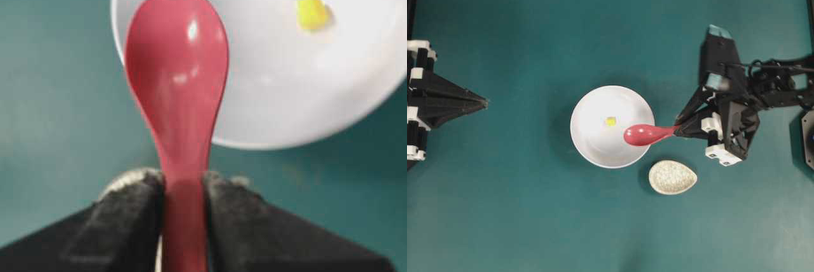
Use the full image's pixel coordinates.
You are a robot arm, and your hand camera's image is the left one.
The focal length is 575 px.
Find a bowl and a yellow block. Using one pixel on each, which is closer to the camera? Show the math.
Bowl: pixel (374, 77), depth ≈ 27.4 cm
Yellow block: pixel (311, 11), depth ≈ 30.3 cm
Depths: 27.4 < 30.3
Closer to the camera: bowl
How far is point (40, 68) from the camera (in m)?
0.371
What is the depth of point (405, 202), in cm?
30.3
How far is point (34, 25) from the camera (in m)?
0.377
